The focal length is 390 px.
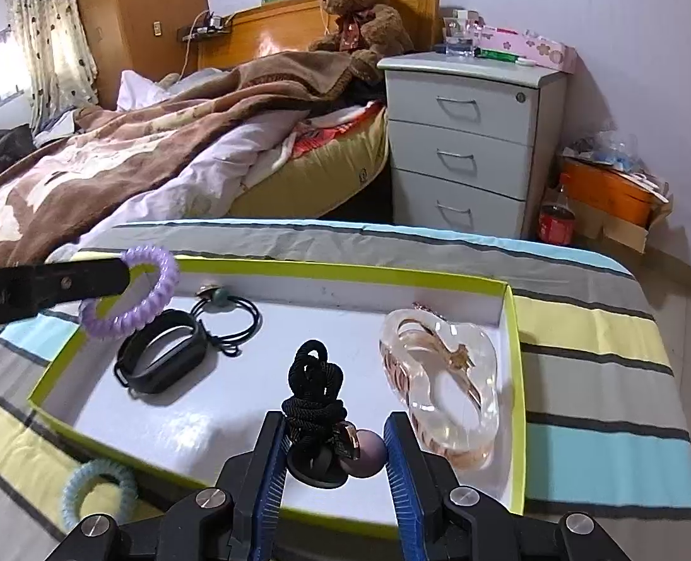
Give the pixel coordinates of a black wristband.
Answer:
(163, 353)

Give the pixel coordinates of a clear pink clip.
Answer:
(440,383)

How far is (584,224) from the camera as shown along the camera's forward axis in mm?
919

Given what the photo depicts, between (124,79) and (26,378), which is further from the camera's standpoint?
(124,79)

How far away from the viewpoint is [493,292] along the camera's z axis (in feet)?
0.744

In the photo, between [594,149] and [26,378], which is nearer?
[26,378]

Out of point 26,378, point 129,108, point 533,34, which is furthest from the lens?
point 129,108

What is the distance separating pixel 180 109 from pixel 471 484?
1314 millimetres

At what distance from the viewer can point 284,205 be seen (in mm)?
849

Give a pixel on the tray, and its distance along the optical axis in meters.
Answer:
(462, 281), 0.230 meters

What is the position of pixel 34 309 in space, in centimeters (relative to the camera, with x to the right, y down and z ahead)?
(-10.2, 0.6, 9.8)

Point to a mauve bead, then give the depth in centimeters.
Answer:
(368, 454), 9.9 centimeters

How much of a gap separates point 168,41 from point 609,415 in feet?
7.767

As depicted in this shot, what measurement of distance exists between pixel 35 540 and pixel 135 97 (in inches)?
80.03

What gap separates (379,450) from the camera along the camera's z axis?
0.100m

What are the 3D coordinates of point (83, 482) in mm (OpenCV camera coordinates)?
(-150, 111, 162)

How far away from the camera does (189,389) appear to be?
0.214 m

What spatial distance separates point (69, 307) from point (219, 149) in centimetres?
50.2

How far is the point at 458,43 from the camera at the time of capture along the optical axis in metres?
0.898

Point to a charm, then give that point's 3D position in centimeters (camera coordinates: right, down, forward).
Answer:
(226, 306), at (-8.6, 1.8, 27.2)

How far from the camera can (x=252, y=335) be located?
248 millimetres

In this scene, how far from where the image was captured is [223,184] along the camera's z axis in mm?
686
